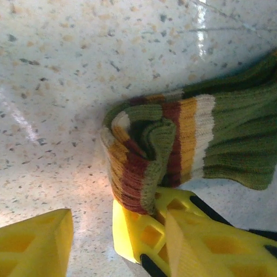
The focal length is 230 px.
> How far is the olive green sock at pixel (236, 124) from my fingertips?
93 mm
